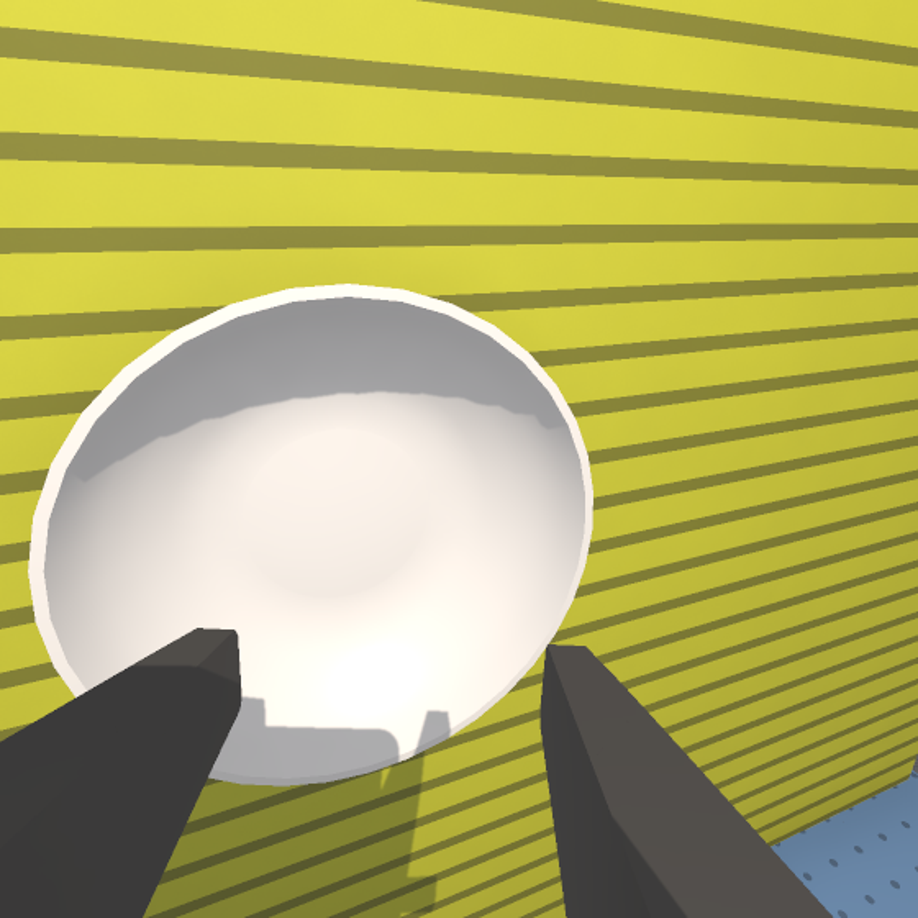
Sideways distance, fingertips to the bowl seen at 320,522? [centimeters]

Left: 3.7 cm

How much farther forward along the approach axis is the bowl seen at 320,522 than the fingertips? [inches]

About 3.8 in

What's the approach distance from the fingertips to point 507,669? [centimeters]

About 9.1 cm

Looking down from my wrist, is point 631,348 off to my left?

No

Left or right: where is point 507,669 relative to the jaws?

Right

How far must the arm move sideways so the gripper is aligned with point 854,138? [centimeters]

Right: 16.9 cm

